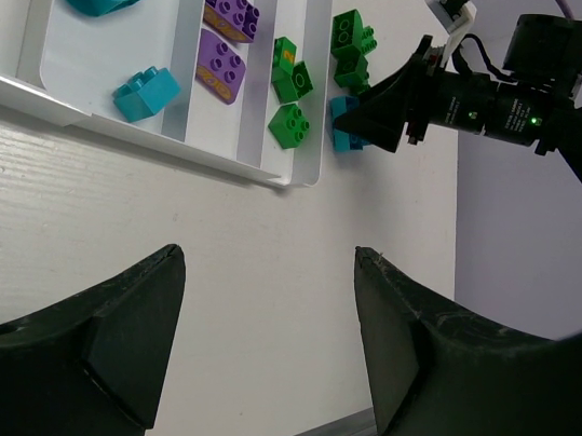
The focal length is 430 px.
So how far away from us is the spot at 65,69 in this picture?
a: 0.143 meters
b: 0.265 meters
b: 0.265 meters
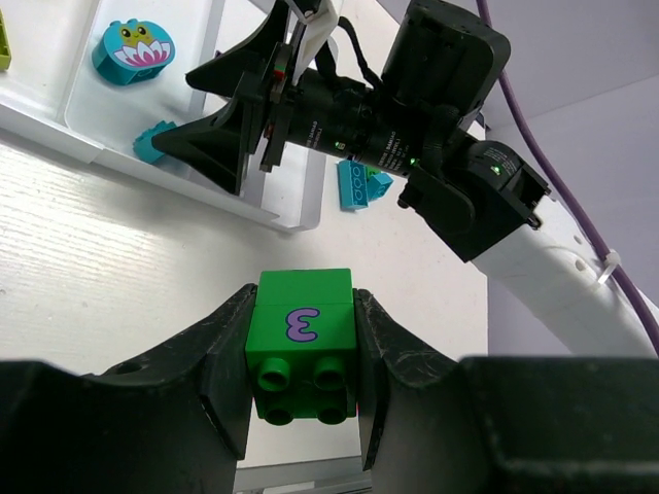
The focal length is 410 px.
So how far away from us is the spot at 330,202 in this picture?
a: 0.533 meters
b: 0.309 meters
a: 0.533 meters
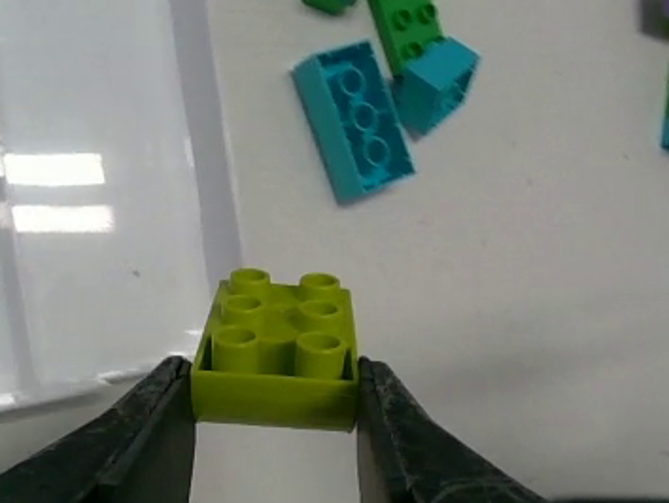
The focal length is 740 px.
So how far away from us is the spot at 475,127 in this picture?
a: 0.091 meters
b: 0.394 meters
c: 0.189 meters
b: 0.394 meters
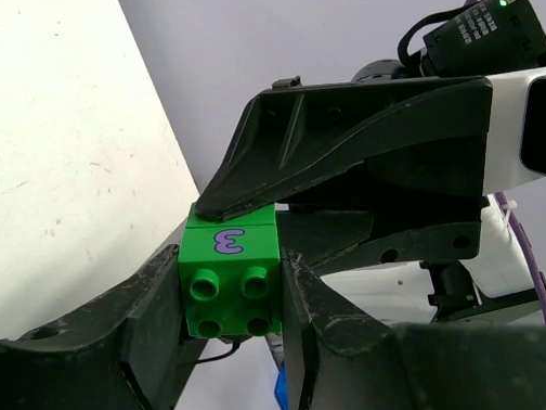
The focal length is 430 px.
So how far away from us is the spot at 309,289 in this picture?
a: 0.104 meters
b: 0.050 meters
a: 0.104 meters
